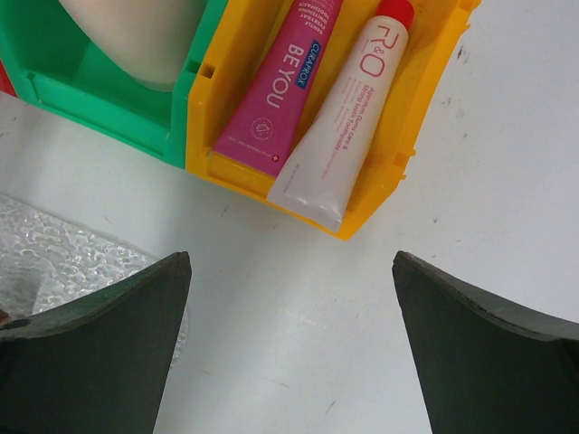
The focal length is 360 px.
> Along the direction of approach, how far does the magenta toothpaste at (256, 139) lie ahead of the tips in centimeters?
9.5 centimeters.
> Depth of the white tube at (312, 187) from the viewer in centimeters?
21.5 centimeters.
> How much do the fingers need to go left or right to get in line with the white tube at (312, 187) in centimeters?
Right by 1.3 centimeters.
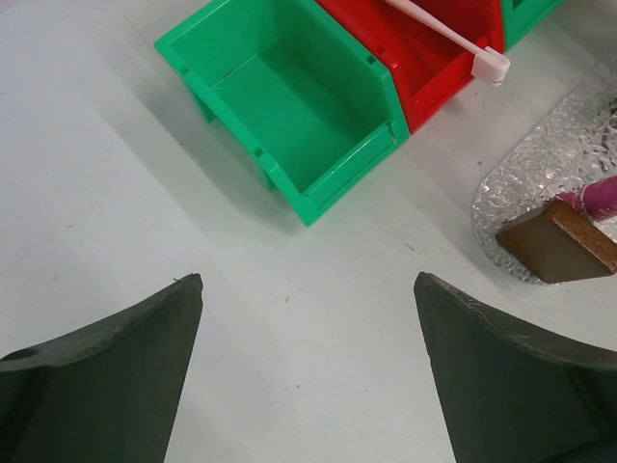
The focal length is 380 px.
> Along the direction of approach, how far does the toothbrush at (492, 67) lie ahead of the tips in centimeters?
21.6 centimeters.
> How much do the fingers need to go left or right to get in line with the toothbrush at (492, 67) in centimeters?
Right by 15.0 centimeters.
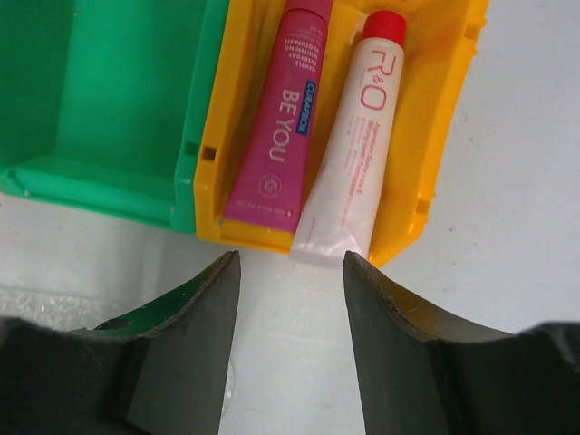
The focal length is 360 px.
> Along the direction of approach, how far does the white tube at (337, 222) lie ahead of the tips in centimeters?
5.0 centimeters.
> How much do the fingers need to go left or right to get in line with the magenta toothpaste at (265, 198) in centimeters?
Left by 1.6 centimeters.
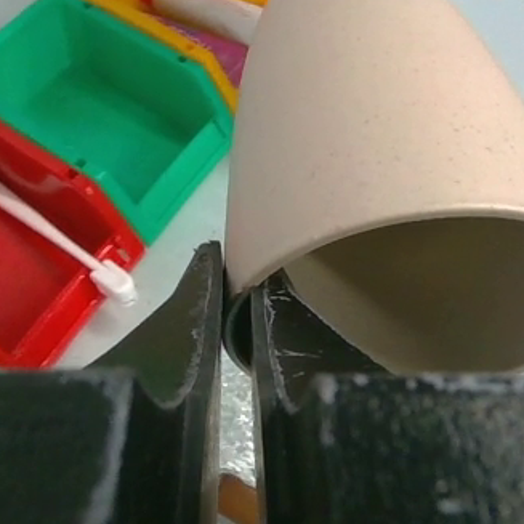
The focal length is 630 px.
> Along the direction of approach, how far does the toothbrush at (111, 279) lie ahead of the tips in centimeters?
12.5 centimeters.
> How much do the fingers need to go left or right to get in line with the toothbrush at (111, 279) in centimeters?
Left by 8.3 centimeters.
